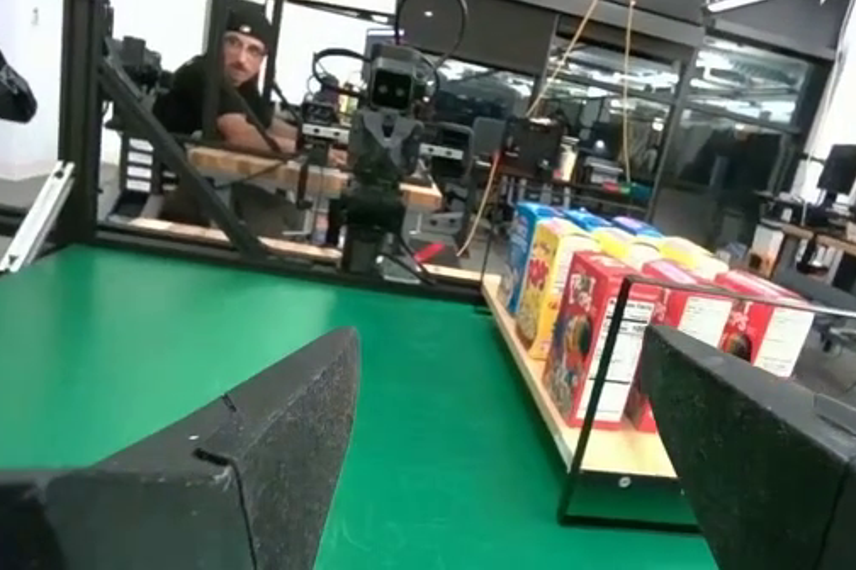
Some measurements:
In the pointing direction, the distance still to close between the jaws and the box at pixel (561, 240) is 0.37 metres.
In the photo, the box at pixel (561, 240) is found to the right of the gripper.
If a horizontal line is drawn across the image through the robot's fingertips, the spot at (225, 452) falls below it.
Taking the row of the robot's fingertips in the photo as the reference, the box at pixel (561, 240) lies above it.
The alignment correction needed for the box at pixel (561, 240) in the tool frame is 0.08 metres to the right and 0.10 metres down.
